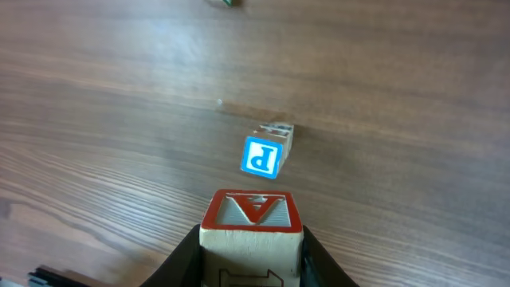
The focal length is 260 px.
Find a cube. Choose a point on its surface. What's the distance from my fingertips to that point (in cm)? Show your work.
Where the fingertips would meet: pixel (251, 237), depth ≈ 9.5 cm
Cube: pixel (250, 226), depth ≈ 7.7 cm
Ahead = object depth - fingertip depth = 7.7 - 9.5 = -1.8 cm
Right of the fingertips ≈ 0.0 cm
Down from the fingertips ≈ -1.0 cm
Straight-line distance = √(ahead² + right² + down²) = √((-1.8)² + 0.0² + (-1.0)²) = 2.1 cm
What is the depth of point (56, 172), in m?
0.422
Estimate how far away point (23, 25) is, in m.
0.385
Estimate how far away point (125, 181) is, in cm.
39.1
